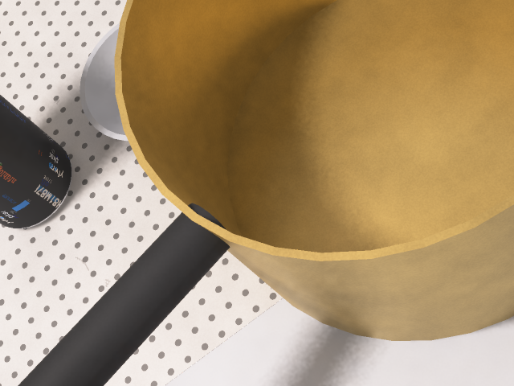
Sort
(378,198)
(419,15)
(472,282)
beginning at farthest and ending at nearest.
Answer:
(419,15)
(378,198)
(472,282)

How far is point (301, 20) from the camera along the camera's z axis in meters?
0.49

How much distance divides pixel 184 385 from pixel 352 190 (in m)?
0.12

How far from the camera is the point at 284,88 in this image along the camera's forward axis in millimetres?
483

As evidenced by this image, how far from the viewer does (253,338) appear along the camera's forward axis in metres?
0.44

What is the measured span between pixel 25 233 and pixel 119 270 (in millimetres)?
65

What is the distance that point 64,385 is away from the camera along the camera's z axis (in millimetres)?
317

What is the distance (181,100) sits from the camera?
0.43 metres

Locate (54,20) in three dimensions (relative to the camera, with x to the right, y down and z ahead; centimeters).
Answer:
(-12.1, -10.3, 56.2)

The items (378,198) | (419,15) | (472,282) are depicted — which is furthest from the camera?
(419,15)

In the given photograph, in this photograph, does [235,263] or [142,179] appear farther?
[142,179]

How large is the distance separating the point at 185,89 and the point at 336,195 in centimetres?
8.7

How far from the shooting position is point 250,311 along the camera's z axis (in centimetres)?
44.4

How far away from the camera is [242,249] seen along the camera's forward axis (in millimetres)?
336

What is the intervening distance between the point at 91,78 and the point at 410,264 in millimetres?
254

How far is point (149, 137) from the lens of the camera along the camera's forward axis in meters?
0.38

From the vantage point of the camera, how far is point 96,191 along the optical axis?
0.50 m

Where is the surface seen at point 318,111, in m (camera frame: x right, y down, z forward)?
(0.031, -0.041, 0.470)

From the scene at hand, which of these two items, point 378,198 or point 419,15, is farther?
point 419,15

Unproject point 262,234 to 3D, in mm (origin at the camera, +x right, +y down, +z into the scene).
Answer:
(3, 20, 454)

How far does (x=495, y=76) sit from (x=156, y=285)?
0.21 metres

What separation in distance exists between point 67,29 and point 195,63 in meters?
0.14
